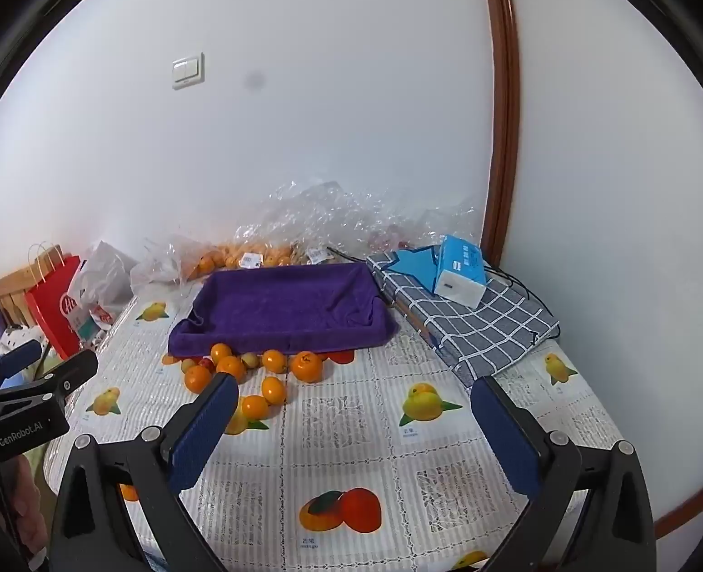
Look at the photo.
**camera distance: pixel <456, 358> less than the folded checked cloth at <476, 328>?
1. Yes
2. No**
1

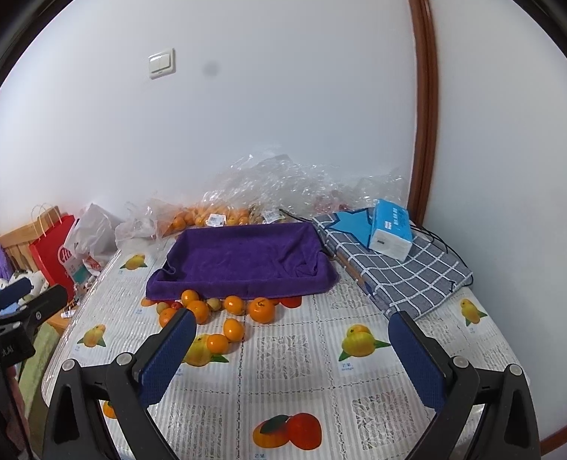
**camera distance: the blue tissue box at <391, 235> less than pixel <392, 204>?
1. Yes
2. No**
1

